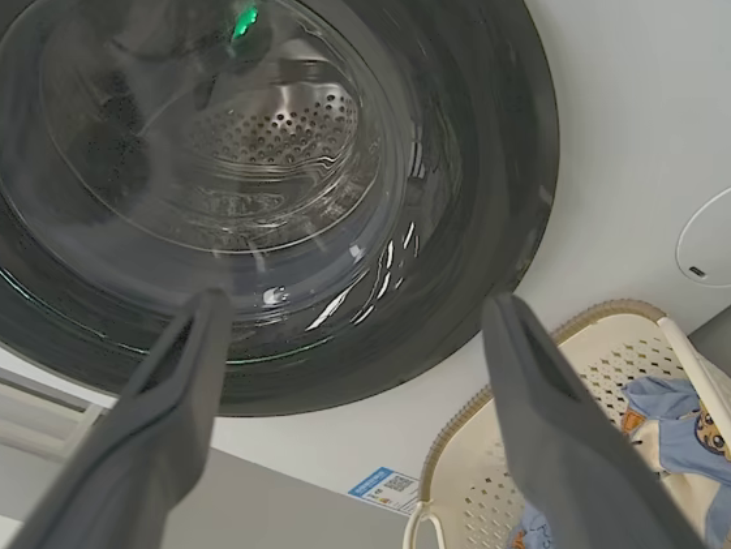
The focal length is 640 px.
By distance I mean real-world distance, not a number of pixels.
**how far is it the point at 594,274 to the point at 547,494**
around 469 mm

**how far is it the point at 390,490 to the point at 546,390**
around 673 mm

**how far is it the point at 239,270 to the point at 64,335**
around 147 mm

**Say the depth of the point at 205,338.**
around 95 mm

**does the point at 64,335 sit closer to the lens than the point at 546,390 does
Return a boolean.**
false

